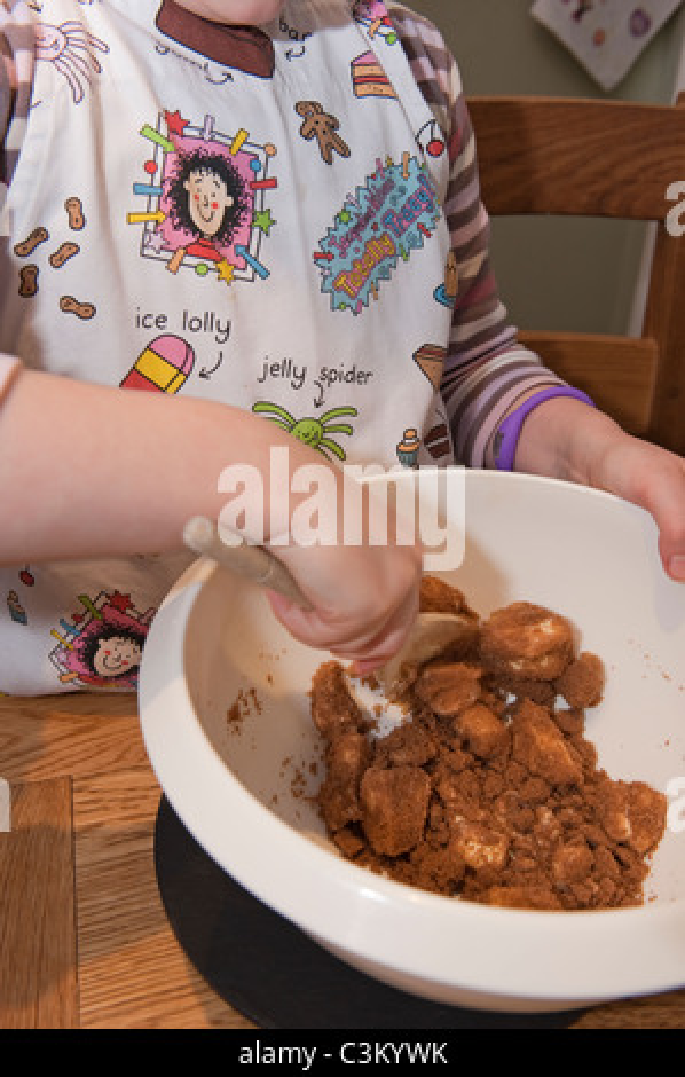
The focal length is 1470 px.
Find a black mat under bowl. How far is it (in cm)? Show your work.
Location: (289, 958)
Edge pixels: (161, 894), (564, 1027)
Size in pixels = √((564 − 161)² + (1027 − 894)²) = 424 px
Real size ≈ 18.7 cm
Distance from the camera = focal length × real size ÷ size in pixels = 1470 × 18.7 ÷ 424 = 64.8 cm
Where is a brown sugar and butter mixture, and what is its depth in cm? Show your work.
Location: (486, 775)
Edge pixels: (312, 684), (647, 858)
Size in pixels = √((647 − 312)² + (858 − 684)²) = 377 px
Real size ≈ 18.3 cm
Distance from the camera = focal length × real size ÷ size in pixels = 1470 × 18.3 ÷ 377 = 71.4 cm
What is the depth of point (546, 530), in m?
0.77
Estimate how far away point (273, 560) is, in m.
0.63
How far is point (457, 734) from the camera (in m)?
0.73
